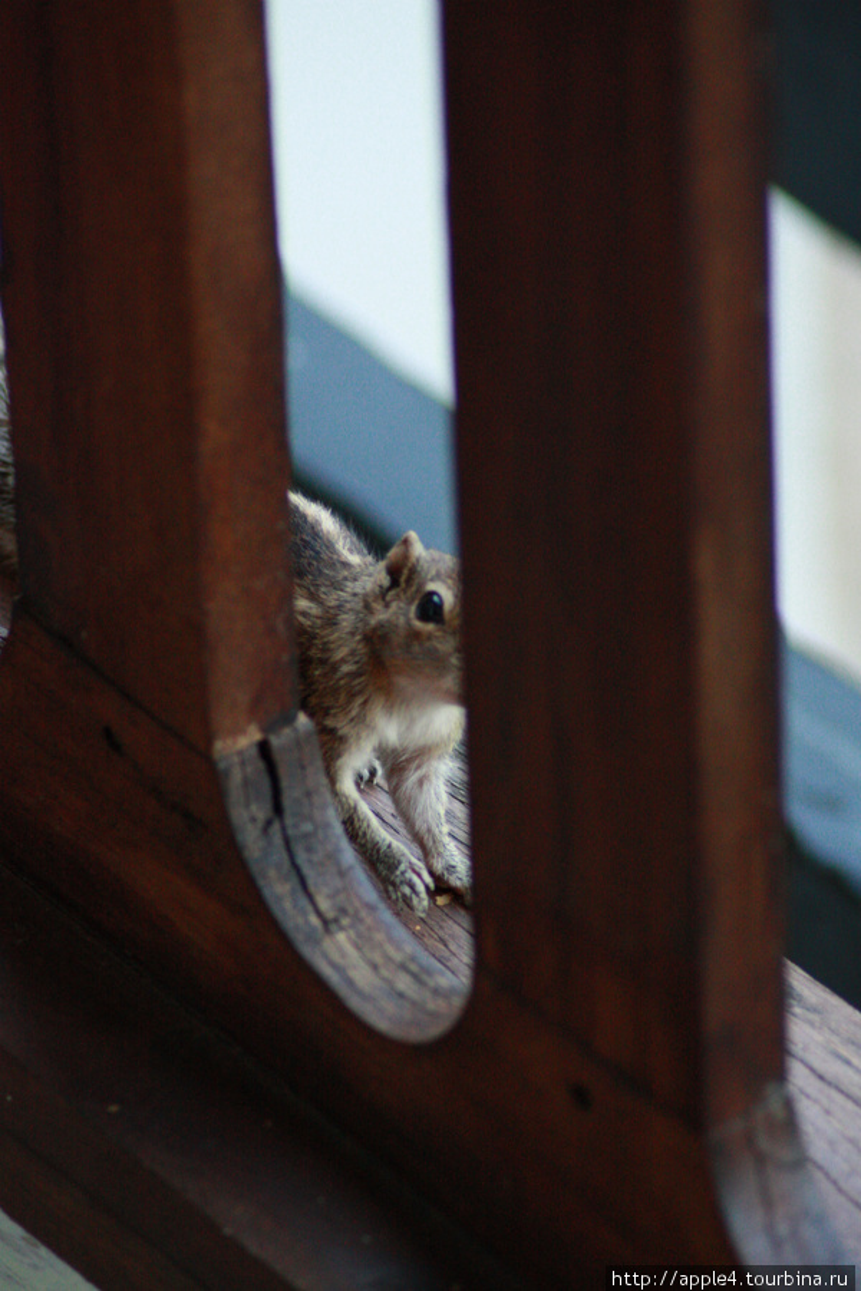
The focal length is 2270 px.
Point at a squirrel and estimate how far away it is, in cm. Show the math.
Pixel: (382, 690)
Edge pixels: (325, 507), (425, 911)
Span in pixels = sqrt((425 - 325)^2 + (911 - 507)^2) = 416 px
True span: about 10.5 cm
Depth = focal length * true span / span in pixels = 2270 * 10.5 / 416 = 57.3 cm
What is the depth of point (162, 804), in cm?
35.8
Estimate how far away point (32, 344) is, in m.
0.356
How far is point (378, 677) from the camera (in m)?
0.574
